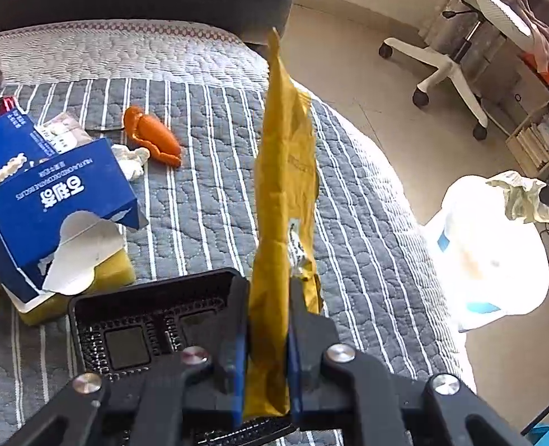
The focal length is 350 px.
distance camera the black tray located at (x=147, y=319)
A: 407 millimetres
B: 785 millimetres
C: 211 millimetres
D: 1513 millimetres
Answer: C
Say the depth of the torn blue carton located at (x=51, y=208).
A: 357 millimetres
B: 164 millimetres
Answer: B
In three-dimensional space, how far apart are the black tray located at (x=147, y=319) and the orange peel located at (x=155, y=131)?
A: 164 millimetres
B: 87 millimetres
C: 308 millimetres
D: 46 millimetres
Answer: A
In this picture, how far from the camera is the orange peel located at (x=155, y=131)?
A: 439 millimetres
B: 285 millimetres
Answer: B
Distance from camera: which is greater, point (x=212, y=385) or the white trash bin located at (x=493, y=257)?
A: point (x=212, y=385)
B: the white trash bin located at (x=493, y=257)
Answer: B
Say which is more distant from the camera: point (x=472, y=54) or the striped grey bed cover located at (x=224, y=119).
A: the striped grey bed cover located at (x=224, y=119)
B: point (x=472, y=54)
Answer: B
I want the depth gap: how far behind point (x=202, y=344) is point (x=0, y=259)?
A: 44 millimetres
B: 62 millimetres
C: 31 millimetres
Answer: B
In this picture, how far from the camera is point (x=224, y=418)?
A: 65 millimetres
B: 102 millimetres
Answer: A
